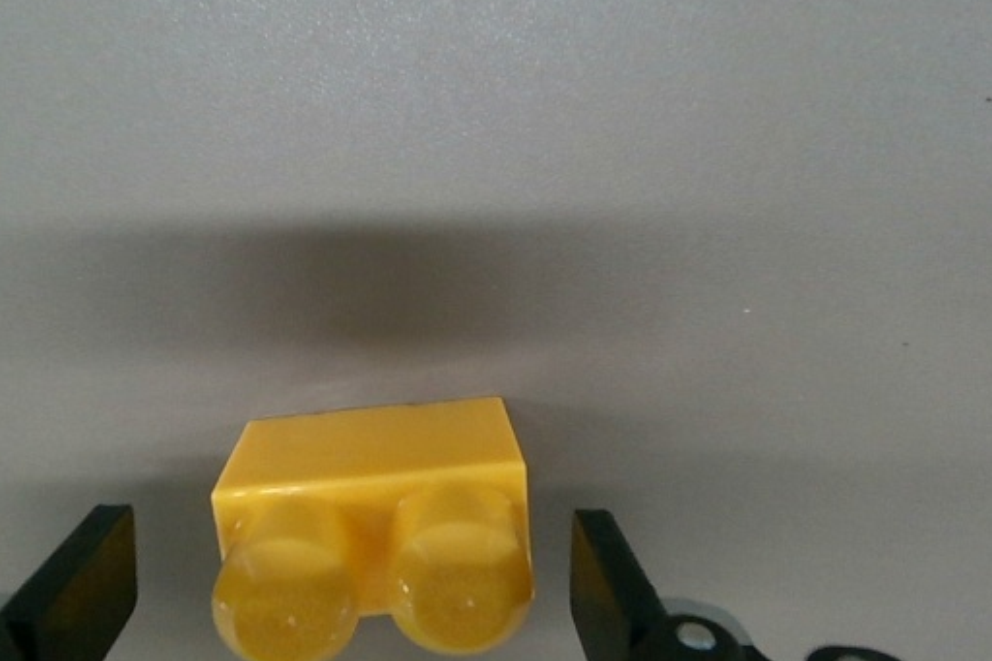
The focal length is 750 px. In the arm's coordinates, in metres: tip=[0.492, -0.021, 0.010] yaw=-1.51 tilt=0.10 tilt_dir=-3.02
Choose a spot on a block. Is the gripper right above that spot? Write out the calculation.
Block: pixel (369, 535)
Going straight down, the gripper lands at: (356, 526)
Gap right in the image ≈ 0.003 m
Gap up in the image ≈ 0.006 m
Image right, in the arm's axes = (cos(yaw), sin(yaw)) = (cos(-1.51), sin(-1.51)) = (0.061, -0.998)
Image up, in the arm's axes = (-sin(yaw), cos(yaw)) = (0.998, 0.061)
Move = gap right × image right + gap up × image up = 0.003 × (0.061, -0.998) + 0.006 × (0.998, 0.061) = (0.006, -0.003) m
New position = tip + move = (0.492, -0.021) + (0.006, -0.003) = (0.498, -0.024) m
Length of the move = √(0.006² + (-0.003)²) = 0.007 m
Lined up (within 0.02 m)? 0.007 < 0.02, so yes
